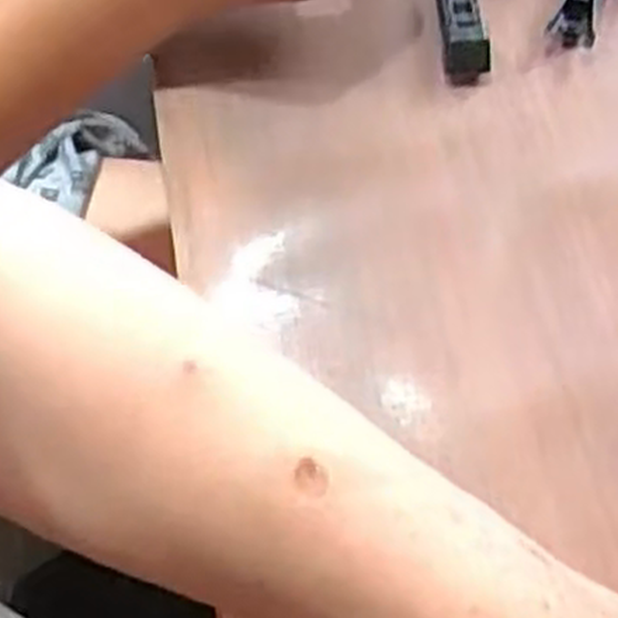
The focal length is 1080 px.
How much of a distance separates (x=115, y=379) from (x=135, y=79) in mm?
420

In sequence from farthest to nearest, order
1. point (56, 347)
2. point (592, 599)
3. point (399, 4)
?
point (399, 4) → point (592, 599) → point (56, 347)

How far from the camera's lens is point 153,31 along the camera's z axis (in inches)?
17.00

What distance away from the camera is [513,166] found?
429 millimetres

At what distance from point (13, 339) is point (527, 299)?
0.213 metres

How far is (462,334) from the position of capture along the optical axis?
1.303ft

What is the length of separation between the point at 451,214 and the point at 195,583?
0.196m

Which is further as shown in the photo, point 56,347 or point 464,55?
point 464,55

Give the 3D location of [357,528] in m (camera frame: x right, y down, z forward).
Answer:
(0.012, 0.053, 0.262)

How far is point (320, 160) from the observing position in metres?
0.433

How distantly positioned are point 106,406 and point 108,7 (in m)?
0.221

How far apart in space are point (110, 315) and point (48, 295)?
1.5 centimetres

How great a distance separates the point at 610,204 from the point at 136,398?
0.239m

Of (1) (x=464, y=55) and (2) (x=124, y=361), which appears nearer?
(2) (x=124, y=361)

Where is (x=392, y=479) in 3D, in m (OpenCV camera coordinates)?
(0.021, 0.043, 0.273)

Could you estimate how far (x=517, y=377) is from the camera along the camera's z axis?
15.22 inches

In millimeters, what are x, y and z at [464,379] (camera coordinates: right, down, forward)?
(56, 25, 388)

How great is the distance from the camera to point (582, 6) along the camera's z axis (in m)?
0.460

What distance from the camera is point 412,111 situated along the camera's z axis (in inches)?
17.40

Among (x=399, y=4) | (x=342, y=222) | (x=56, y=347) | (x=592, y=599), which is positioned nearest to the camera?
(x=56, y=347)

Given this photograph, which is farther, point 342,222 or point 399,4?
point 399,4

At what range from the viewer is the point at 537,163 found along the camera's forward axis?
0.430m

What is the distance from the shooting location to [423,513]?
0.272 meters
